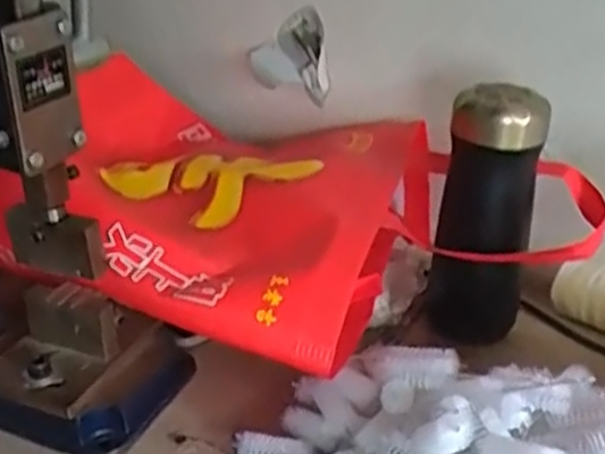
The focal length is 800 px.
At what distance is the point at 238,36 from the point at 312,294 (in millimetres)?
609

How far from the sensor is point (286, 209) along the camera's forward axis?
625mm

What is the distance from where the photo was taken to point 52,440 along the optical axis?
0.54 meters

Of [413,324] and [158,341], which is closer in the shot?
[158,341]

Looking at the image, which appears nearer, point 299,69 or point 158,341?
point 158,341

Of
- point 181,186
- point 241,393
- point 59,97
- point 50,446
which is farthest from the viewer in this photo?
point 181,186

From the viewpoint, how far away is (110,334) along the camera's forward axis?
0.57 metres

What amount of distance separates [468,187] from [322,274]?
5.83 inches

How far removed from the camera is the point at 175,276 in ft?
1.86

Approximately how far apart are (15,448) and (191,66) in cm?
61.3

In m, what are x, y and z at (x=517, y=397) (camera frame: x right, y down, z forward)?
(0.124, 0.098, 0.461)

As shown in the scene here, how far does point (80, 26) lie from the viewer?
53.0 centimetres

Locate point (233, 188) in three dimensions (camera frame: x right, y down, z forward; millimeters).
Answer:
(-58, -32, 668)

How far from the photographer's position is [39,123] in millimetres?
479

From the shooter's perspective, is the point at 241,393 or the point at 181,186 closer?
the point at 241,393

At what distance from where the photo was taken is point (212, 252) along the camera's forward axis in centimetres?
60.1

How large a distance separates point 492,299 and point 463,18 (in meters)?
0.27

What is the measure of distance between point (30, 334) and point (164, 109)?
33.8 cm

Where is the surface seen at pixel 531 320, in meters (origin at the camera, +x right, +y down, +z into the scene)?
(0.196, 0.080, 0.685)

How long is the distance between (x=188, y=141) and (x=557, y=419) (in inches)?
22.21

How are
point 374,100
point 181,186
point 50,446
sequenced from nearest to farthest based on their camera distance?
point 50,446 < point 181,186 < point 374,100

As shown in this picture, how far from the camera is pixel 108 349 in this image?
0.56 meters

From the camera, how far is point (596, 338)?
2.277ft
